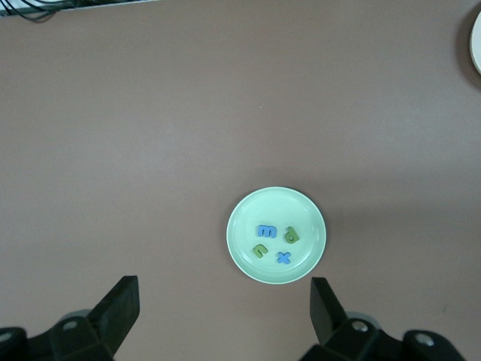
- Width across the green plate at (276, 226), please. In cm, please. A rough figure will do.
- About 20 centimeters.
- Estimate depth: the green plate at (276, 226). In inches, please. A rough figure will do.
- About 24 inches.
